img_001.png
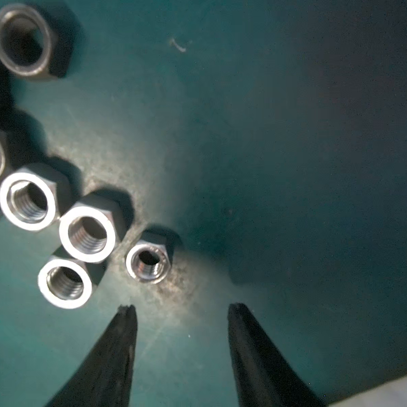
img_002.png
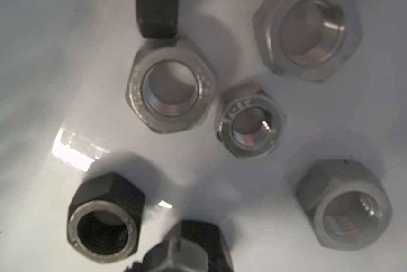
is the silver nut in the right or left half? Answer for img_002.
right
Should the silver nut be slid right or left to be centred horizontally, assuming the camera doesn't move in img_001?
right
